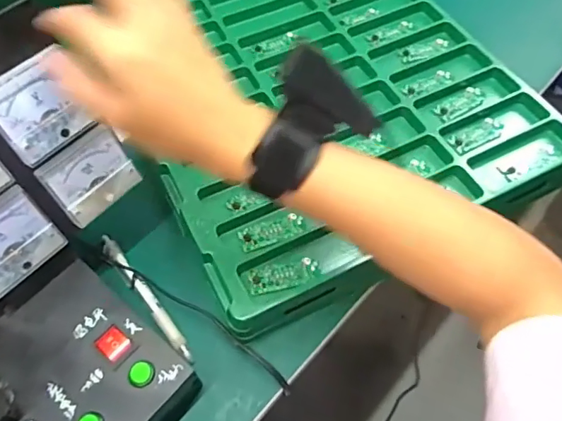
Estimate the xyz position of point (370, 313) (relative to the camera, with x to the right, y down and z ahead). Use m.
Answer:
(0.203, 0.234, 1.081)

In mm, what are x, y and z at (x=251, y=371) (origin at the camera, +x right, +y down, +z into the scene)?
(-24, 130, 385)

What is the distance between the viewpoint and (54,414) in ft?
1.063

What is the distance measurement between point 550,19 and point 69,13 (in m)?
0.608

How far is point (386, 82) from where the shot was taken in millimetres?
497

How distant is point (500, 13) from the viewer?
0.638 metres

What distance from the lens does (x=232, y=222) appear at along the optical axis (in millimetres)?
414

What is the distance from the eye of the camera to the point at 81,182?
0.361 meters

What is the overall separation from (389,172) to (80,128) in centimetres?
21.5

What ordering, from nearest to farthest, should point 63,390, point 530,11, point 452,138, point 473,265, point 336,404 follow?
point 473,265 → point 63,390 → point 452,138 → point 530,11 → point 336,404

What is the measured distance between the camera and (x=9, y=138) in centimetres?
30.7

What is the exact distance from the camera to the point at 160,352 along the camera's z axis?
1.128 feet

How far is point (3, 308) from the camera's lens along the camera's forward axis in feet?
1.181

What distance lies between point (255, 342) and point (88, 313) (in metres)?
0.134

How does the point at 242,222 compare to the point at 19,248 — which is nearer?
the point at 19,248

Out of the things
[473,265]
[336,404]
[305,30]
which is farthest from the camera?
[336,404]

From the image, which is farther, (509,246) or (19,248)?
(19,248)

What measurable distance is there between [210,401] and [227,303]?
8.1 centimetres

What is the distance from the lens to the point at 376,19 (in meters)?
0.560

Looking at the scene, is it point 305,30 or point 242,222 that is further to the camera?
point 305,30

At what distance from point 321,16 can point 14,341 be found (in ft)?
1.500

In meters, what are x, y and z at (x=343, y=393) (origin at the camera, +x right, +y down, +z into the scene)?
(0.140, 0.411, 1.075)

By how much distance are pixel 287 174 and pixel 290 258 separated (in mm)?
137
